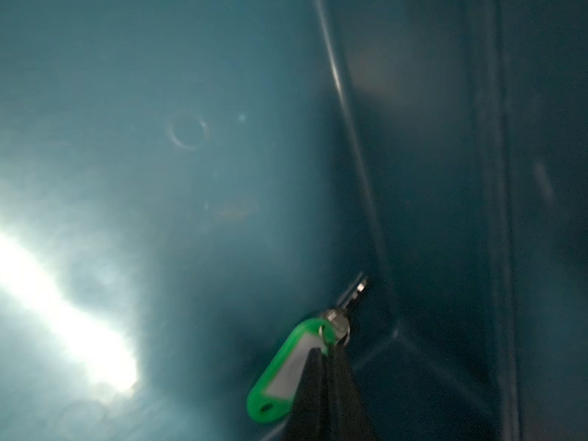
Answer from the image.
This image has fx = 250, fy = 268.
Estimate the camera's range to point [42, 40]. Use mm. 65 mm.
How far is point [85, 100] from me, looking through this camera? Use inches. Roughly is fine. 3 in.
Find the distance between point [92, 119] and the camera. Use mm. 71 mm.
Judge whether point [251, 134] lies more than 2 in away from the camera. Yep.
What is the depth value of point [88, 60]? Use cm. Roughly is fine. 7 cm.
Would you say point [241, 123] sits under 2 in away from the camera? Nope.
